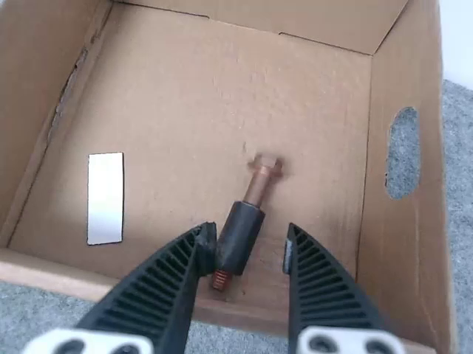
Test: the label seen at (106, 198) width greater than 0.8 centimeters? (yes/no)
yes
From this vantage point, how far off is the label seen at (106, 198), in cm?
~18.0 centimeters
